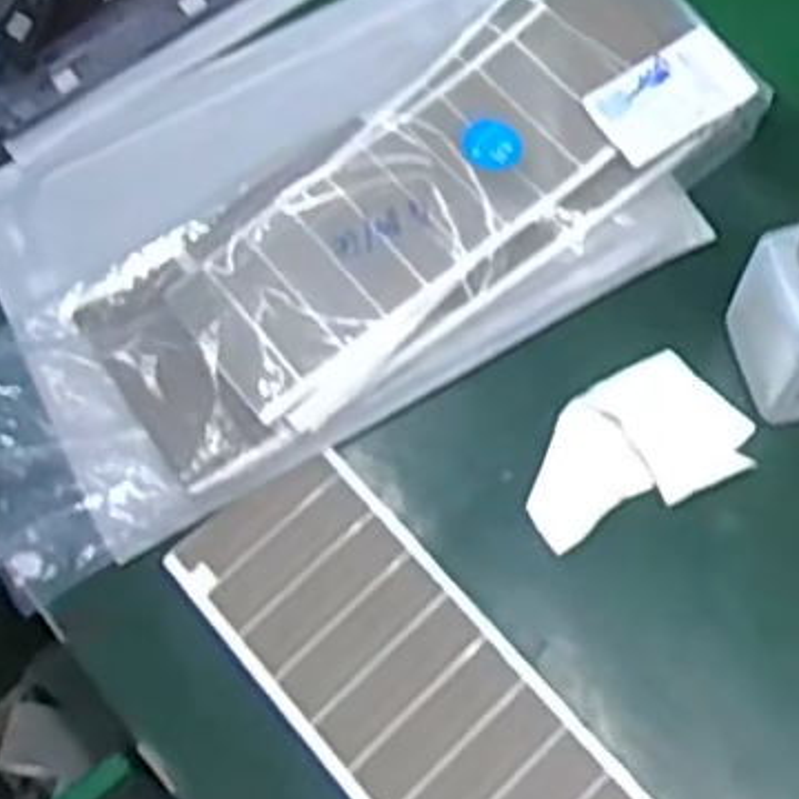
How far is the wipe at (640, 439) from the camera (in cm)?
50.6
